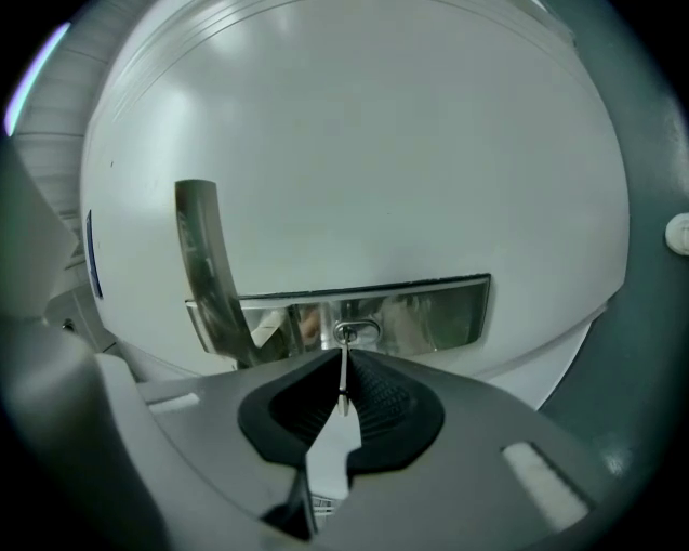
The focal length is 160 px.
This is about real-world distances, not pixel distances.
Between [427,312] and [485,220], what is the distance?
0.318ft

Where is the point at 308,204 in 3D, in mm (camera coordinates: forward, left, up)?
(121, 28, 56)

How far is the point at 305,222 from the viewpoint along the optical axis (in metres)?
0.12

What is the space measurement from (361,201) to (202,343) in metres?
0.24

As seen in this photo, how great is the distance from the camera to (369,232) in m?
0.12

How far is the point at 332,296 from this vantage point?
13.8cm

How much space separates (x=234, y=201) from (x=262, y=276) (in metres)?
0.07

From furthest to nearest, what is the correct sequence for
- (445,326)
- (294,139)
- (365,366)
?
1. (445,326)
2. (294,139)
3. (365,366)

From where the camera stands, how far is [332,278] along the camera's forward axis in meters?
0.14

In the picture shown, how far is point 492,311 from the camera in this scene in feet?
0.43

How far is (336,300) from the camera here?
140mm

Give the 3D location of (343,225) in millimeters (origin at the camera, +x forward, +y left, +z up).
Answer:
(124, 1, 39)

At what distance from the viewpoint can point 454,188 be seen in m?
0.11

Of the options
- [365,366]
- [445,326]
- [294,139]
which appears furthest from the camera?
[445,326]

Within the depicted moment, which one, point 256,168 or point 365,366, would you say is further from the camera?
point 256,168

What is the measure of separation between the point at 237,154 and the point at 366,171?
0.12 metres

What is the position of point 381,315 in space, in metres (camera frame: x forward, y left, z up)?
(0.142, -0.033, -0.036)

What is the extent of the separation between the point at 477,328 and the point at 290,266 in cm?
19.5

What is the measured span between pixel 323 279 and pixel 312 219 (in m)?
0.05

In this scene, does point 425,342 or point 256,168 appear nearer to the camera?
point 256,168

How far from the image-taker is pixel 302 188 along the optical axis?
0.387 ft

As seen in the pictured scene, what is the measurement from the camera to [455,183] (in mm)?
106

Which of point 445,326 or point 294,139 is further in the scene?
point 445,326
